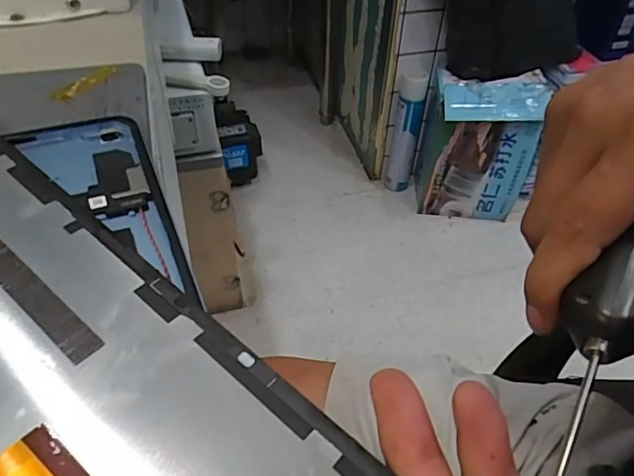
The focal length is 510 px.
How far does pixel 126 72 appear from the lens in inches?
11.29

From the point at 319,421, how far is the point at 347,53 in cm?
158.5

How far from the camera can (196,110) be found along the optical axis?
2.563 ft

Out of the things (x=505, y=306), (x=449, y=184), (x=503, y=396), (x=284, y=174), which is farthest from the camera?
(x=284, y=174)

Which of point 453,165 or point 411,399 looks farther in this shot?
point 453,165

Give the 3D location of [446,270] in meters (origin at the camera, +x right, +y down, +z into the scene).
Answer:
(0.327, 0.082, 1.281)

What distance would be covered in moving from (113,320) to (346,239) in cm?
121.6

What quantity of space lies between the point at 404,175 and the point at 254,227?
45.6 cm

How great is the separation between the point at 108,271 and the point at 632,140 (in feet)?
0.593

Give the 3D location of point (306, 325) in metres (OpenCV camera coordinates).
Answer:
(-0.022, 0.197, 1.148)

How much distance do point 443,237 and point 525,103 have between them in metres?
0.396

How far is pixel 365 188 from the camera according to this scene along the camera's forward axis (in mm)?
1502

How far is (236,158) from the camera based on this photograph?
56.22 inches

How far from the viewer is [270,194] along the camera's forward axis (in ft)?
4.825

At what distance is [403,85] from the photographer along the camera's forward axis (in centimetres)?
129.1

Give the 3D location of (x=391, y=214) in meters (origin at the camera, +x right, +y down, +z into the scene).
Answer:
(0.209, -0.065, 1.430)

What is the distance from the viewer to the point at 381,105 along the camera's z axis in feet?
4.526

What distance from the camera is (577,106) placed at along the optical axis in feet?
0.630

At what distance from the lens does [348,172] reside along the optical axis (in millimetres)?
1561

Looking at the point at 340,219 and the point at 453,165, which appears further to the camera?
the point at 340,219

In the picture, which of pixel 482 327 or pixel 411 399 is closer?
pixel 411 399

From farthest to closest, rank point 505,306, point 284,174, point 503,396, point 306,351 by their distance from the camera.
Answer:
point 284,174 → point 505,306 → point 306,351 → point 503,396

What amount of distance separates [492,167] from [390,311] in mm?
451
